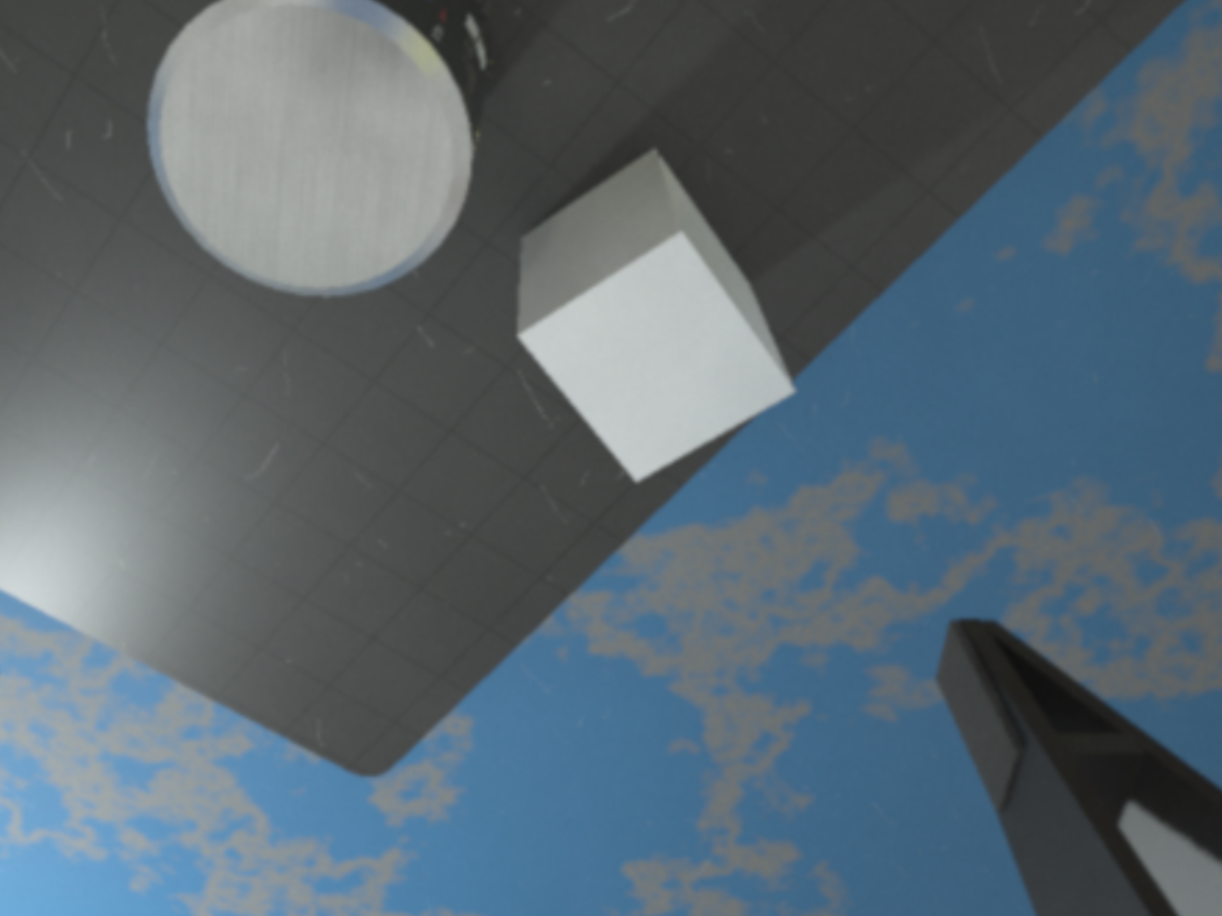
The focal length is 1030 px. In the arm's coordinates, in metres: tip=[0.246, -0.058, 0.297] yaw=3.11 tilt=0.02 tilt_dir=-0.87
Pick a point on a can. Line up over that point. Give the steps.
Can: pixel (327, 115)
Where the gripper would land: (515, 78)
Error right in the picture ~ -0.039 m
Error up in the picture ~ 0.019 m, after correcting for the viewing angle (in raw pixels, the point is below the landing spot)
Picture right, in the arm's axes = (cos(yaw), sin(yaw)) = (cos(3.11), sin(3.11)) = (-1.000, 0.032)
Picture up, in the arm's axes = (-sin(yaw), cos(yaw)) = (-0.032, -1.000)
Move = error right * picture right + error up * picture up = -0.039 * (-1.000, 0.032) + 0.019 * (-0.032, -1.000) = (0.038, -0.020) m
Goal = tip + move = (0.246, -0.058) + (0.038, -0.020) = (0.284, -0.078) m
Distance to move = sqrt(0.038**2 + (-0.020)**2) = 0.043 m
Lined up before the move (within 0.02 m)? 0.043 >= 0.02, so no
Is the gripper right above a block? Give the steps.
Block: pixel (647, 318)
Where the gripper would land: (515, 78)
Error right in the picture ~ 0.039 m
Error up in the picture ~ -0.050 m
Picture right, in the arm's axes = (cos(yaw), sin(yaw)) = (cos(3.11), sin(3.11)) = (-1.000, 0.032)
Picture up, in the arm's axes = (-sin(yaw), cos(yaw)) = (-0.032, -1.000)
Move = error right * picture right + error up * picture up = 0.039 * (-1.000, 0.032) + (-0.050) * (-0.032, -1.000) = (-0.037, 0.051) m
Goal = tip + move = (0.246, -0.058) + (-0.037, 0.051) = (0.209, -0.007) m
Distance to move = sqrt((-0.037)**2 + 0.051**2) = 0.063 m
Lined up (within 0.02 m)? 0.063 >= 0.02, so no
